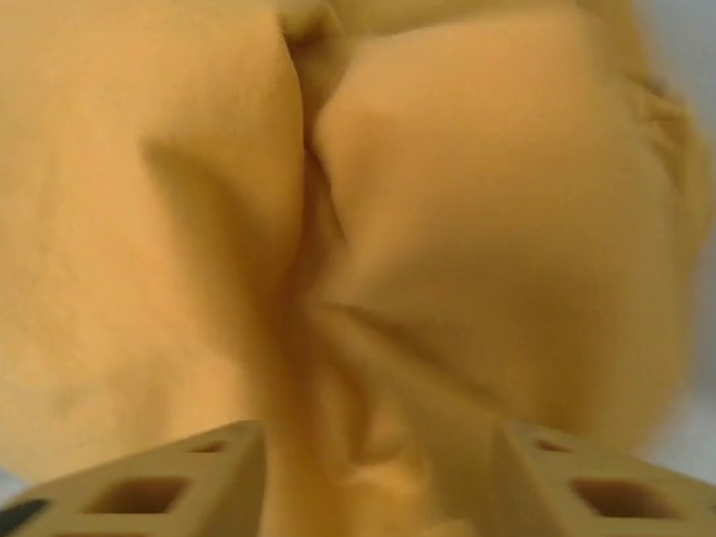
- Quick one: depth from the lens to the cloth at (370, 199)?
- 11.3 cm.
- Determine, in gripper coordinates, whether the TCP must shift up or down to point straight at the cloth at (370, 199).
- Up.
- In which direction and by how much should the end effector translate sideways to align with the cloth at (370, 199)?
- 0.3 cm to the left.
